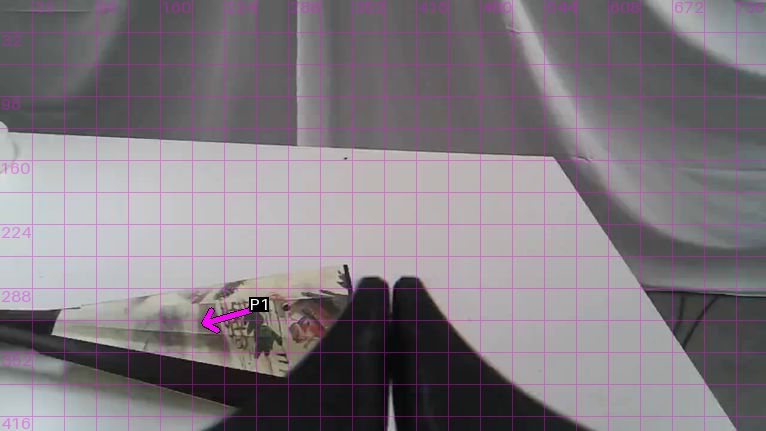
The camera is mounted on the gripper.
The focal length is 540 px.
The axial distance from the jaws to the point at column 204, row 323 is 0.214 m.
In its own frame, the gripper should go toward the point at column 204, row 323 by 0.124 m left and 0.143 m down.
